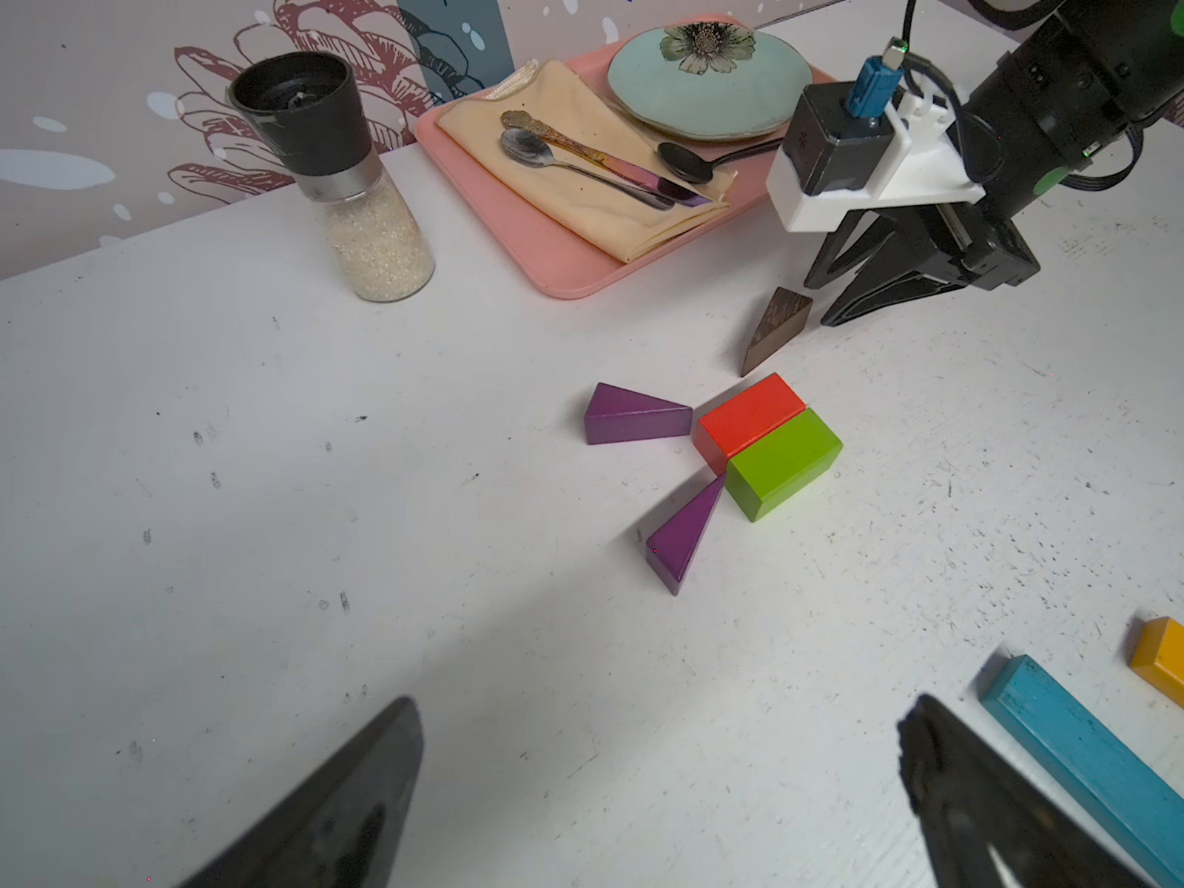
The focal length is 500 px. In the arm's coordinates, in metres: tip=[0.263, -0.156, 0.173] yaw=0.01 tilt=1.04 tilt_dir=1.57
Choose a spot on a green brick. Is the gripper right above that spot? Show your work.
Green brick: at (798, 451)
Going straight down, the gripper lands at: (651, 753)
Error right in the image ≈ 0.080 m
Error up in the image ≈ 0.134 m
Image right, in the arm's axes = (cos(yaw), sin(yaw)) = (cos(0.01), sin(0.01)) = (1.000, 0.010)
Image up, in the arm's axes = (-sin(yaw), cos(yaw)) = (-0.010, 1.000)
Move = error right × image right + error up × image up = 0.080 × (1.000, 0.010) + 0.134 × (-0.010, 1.000) = (0.079, 0.135) m
Target = tip + move = (0.263, -0.156) + (0.079, 0.135) = (0.342, -0.021) m
Length of the move = √(0.079² + 0.135²) = 0.156 m
Lined up (within 0.02 m)? 0.156 ≥ 0.02, so no
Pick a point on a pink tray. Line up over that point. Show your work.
Pink tray: at (567, 266)
Going straight down, the gripper lands at: (651, 753)
Error right in the image ≈ -0.068 m
Error up in the image ≈ 0.299 m
Image right, in the arm's axes = (cos(yaw), sin(yaw)) = (cos(0.01), sin(0.01)) = (1.000, 0.010)
Image up, in the arm's axes = (-sin(yaw), cos(yaw)) = (-0.010, 1.000)
Move = error right × image right + error up × image up = -0.068 × (1.000, 0.010) + 0.299 × (-0.010, 1.000) = (-0.071, 0.298) m
Target = tip + move = (0.263, -0.156) + (-0.071, 0.298) = (0.192, 0.142) m
Length of the move = √((-0.071)² + 0.298²) = 0.306 m
Lined up before moving (within 0.02 m)? 0.306 ≥ 0.02, so no
